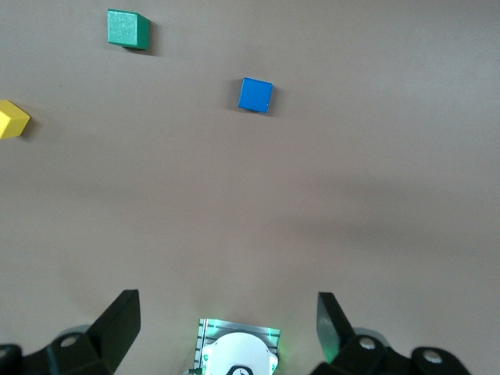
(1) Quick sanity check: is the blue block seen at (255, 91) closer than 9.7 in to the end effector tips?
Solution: No
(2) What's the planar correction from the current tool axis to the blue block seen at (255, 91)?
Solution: Right: 0.8 in, then up: 7.1 in
